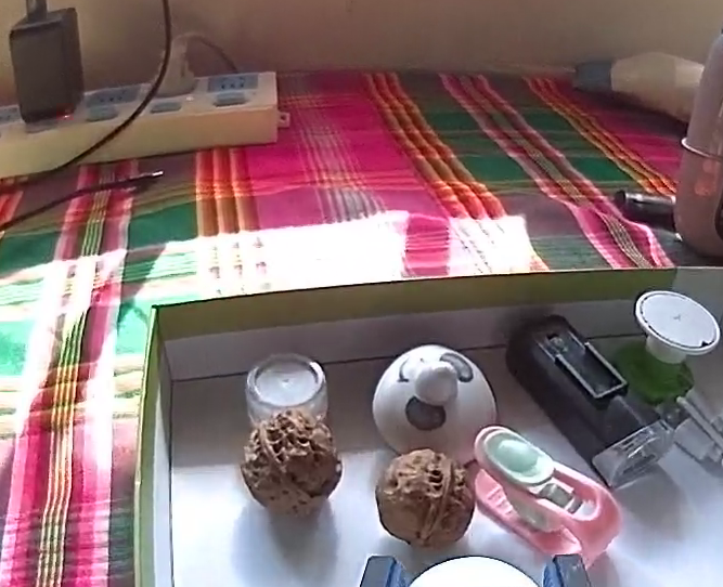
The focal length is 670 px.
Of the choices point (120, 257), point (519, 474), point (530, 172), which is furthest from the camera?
point (530, 172)

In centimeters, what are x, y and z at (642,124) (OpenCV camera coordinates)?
(21.9, -14.4, 49.6)

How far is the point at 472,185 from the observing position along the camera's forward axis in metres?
0.374

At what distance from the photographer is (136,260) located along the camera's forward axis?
306 millimetres

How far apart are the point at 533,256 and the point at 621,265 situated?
4.7 centimetres

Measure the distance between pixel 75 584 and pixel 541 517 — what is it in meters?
0.141

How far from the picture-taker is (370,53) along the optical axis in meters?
0.533

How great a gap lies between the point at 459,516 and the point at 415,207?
20.5 cm

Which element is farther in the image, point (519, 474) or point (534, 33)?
point (534, 33)

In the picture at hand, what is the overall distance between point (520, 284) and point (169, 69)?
295 mm

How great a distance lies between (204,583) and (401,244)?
0.628ft

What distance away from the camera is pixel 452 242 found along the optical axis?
1.066ft

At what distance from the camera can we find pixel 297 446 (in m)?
0.182

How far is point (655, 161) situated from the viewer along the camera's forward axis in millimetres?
438

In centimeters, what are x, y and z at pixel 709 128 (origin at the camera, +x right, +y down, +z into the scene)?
(16.7, -8.8, 29.3)

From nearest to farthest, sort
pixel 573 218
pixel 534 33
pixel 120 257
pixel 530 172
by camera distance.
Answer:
pixel 120 257 < pixel 573 218 < pixel 530 172 < pixel 534 33

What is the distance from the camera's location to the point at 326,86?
505 millimetres

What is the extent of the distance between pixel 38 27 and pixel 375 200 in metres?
0.245

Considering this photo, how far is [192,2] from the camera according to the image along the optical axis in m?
0.478

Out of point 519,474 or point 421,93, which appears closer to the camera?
point 519,474

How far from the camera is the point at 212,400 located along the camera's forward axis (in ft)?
0.760

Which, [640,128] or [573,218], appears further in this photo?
[640,128]

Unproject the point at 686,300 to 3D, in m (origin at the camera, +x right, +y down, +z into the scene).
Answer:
(0.124, 0.000, 0.237)
